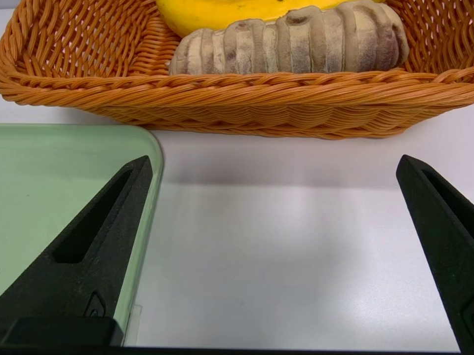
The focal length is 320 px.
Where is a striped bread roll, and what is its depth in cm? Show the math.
Position in the image: (292, 42)
Edge pixels: (180, 43), (405, 34)
Span in the image = √((405 - 180)² + (43 - 34)²) = 225 px
Actual span ≈ 13.2 cm
Depth = focal length × actual span / span in the image = 320 × 13.2 / 225 = 18.8 cm
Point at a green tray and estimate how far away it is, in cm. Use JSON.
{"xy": [1, 197], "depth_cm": 24.9}
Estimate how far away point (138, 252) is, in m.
0.217
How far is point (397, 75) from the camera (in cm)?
15.0
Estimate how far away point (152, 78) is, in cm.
16.4
